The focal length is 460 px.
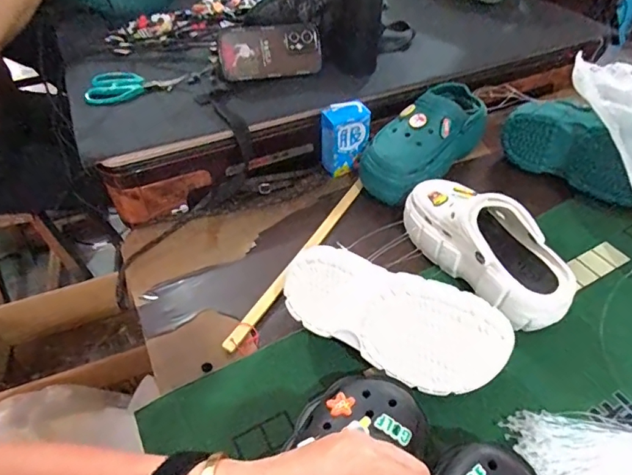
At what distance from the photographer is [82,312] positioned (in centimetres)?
110.9

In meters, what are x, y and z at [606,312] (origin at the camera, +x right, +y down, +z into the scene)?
(0.348, 0.089, 0.556)

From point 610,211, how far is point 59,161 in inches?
38.46

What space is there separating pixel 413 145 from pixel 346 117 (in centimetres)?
10.8

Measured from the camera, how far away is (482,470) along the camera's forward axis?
1.176ft

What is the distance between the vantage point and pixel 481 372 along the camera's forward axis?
0.45 metres

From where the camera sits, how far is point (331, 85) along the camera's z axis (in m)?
0.74

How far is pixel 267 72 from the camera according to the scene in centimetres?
73.3

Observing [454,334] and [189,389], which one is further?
[189,389]

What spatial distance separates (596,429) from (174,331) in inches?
18.25

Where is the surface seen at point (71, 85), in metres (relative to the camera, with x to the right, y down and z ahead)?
(-0.390, -0.243, 0.740)

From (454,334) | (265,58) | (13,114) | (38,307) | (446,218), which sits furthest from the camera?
(38,307)

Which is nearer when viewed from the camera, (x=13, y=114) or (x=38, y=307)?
(x=13, y=114)

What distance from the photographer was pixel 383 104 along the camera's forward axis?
0.76 meters

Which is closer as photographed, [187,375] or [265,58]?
[187,375]

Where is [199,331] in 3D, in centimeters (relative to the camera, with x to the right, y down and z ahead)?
(-14.0, 11.3, 55.6)

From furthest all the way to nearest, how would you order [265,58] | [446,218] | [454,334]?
[265,58] > [446,218] > [454,334]

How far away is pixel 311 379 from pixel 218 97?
1.463 ft

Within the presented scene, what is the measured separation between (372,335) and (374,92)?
1.377 feet

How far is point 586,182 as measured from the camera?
0.68 meters

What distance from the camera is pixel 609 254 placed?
2.034 feet

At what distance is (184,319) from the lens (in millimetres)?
571

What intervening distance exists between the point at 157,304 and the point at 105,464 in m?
0.32
